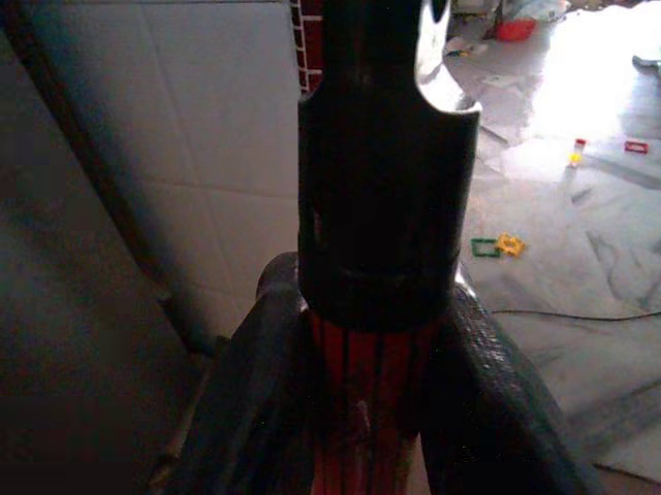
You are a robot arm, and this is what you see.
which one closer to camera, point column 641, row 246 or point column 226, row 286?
point column 226, row 286
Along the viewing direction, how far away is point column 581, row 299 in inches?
40.2
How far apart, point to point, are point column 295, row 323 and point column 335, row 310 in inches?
0.3
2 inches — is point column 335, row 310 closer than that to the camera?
nope
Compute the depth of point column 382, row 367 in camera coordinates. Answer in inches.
2.5
